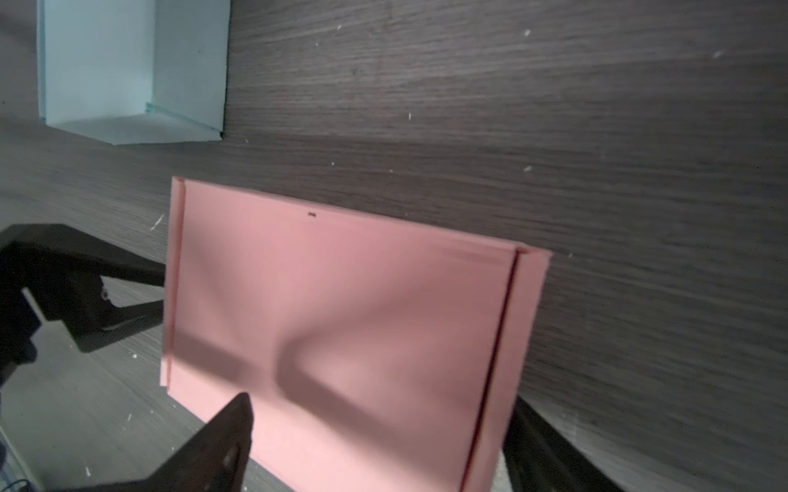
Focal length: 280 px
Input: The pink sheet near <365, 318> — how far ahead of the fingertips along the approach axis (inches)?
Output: About 0.3 inches.
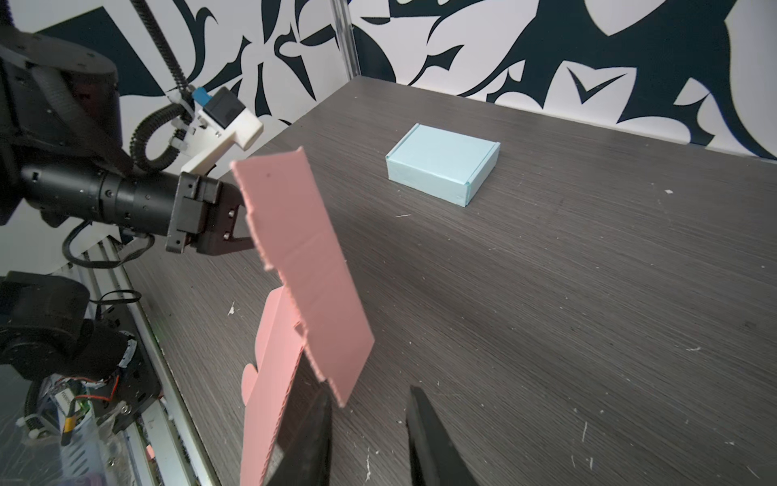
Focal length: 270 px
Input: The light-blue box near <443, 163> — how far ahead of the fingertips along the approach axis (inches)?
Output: About 14.7 inches.
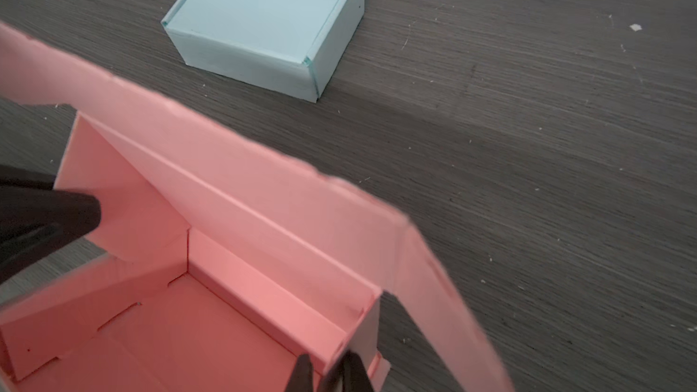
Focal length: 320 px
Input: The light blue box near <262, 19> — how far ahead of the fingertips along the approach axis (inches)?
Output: About 9.2 inches.
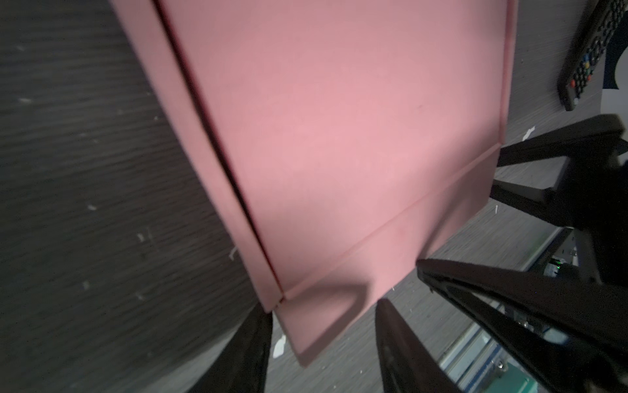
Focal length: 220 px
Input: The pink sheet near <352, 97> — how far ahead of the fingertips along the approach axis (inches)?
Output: About 0.5 inches.
